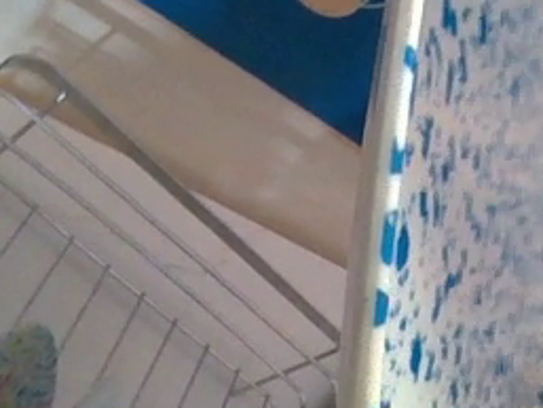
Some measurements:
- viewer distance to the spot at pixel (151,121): 58.7 cm
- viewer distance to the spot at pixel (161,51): 52.0 cm
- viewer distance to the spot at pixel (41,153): 54.2 cm
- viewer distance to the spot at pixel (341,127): 57.1 cm
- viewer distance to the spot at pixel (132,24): 50.2 cm
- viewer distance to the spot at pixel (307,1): 47.0 cm
